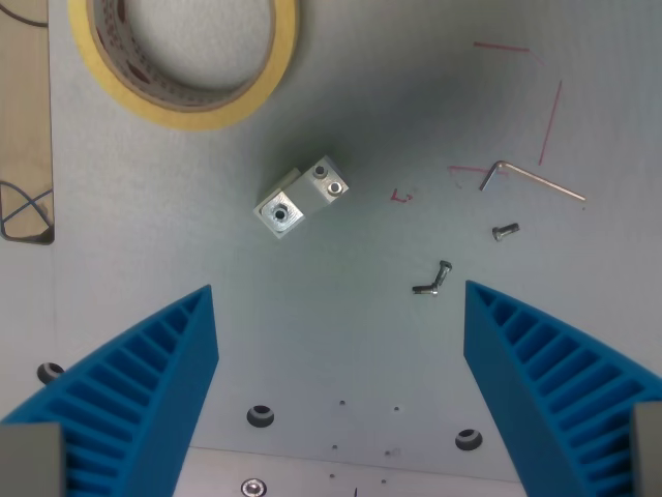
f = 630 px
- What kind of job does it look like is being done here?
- It looks like small metal parts are being assembled or taken apart with screws and a hex key.
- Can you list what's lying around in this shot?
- There is a roll of yellow tape, a small metal bracket-like part, a few screws, an L-shaped hex key and, at the edges, two blue ribbed gripper fingers.
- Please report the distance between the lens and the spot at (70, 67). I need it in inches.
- 13.0 inches
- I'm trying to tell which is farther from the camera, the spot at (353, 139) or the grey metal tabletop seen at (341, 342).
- the grey metal tabletop seen at (341, 342)
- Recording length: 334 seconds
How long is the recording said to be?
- 334 seconds
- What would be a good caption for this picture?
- A robot gripper hovers over a grey work surface with a small metal part, screws, a hex key and a roll of tape.
